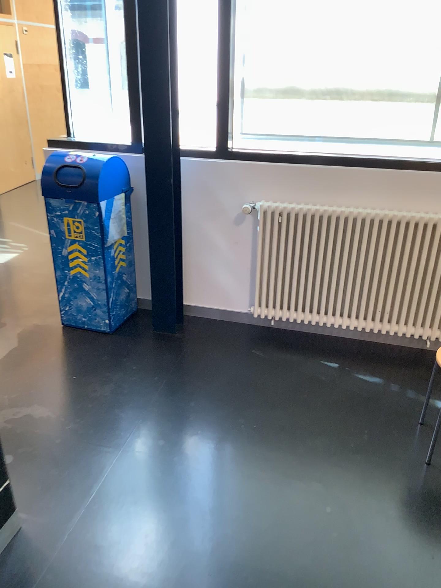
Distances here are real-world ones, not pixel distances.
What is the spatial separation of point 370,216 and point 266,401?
3.88 ft

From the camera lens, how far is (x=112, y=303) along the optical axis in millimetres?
3152

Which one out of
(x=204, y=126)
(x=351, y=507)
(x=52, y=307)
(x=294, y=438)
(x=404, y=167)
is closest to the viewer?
(x=351, y=507)

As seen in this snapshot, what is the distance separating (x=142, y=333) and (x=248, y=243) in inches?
34.5

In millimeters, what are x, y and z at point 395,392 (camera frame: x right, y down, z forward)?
(925, 554, 2576)

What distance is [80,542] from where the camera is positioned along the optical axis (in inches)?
68.5

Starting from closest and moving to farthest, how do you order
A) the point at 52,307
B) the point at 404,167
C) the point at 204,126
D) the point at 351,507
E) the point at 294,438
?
the point at 351,507
the point at 294,438
the point at 404,167
the point at 204,126
the point at 52,307

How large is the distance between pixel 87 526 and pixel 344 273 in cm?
191

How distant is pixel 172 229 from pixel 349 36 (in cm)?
142

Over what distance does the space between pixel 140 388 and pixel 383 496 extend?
1.28m

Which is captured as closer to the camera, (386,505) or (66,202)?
(386,505)

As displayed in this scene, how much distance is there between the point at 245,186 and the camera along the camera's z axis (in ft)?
9.53

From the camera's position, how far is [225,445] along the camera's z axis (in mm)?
2199

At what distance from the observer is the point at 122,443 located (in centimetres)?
220

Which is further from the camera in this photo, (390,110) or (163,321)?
(163,321)

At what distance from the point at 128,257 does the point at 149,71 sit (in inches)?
45.6

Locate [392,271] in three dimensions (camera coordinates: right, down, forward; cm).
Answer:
(99, -9, 280)

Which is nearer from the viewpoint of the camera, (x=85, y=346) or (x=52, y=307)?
(x=85, y=346)

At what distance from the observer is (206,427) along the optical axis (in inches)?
91.0

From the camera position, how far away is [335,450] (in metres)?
2.19

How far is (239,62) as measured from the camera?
2.80m

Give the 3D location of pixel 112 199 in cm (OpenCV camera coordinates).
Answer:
(-64, -53, 294)

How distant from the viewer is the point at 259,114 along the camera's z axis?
2.92 metres
